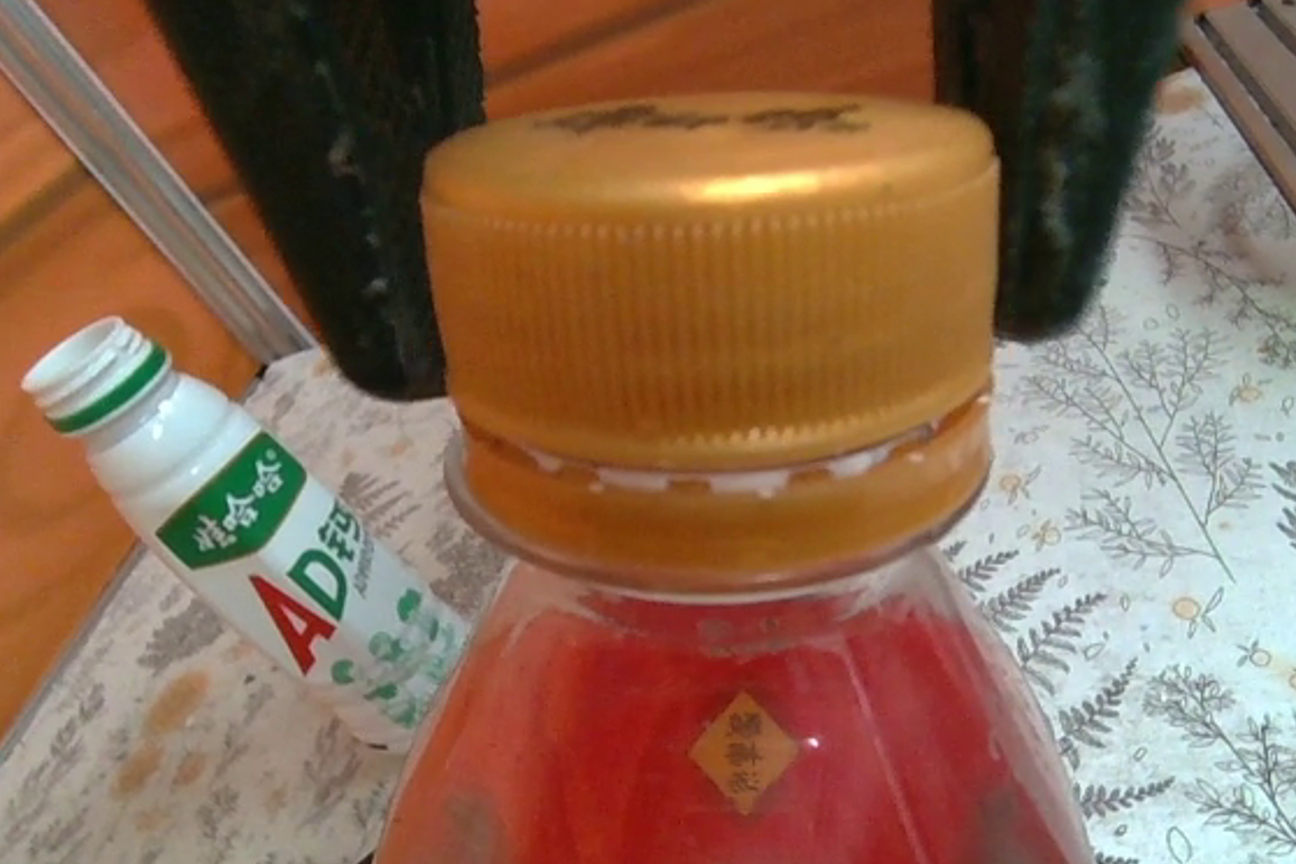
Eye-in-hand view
To bring the camera into contact with one of the red bottle seen at column 735, row 828 or the white bottle seen at column 203, row 481, which needs less travel?
=> the red bottle
If this photo were rotated 90 degrees counterclockwise, would the white bottle seen at column 203, row 481 be above or below the red bottle seen at column 735, row 828?
=> below
Treated as a south-up map, would the white bottle seen at column 203, row 481 lie to the south of the red bottle seen at column 735, row 828?
=> yes
With y measured upward from the image's bottom edge, which of the red bottle seen at column 735, row 828 or the white bottle seen at column 203, row 481 comes first when sorting by y descending?
=> the white bottle
Filling the blank in 'the white bottle seen at column 203, row 481 is to the ___ of the red bottle seen at column 735, row 828', which word makes it false, left or right?
=> right
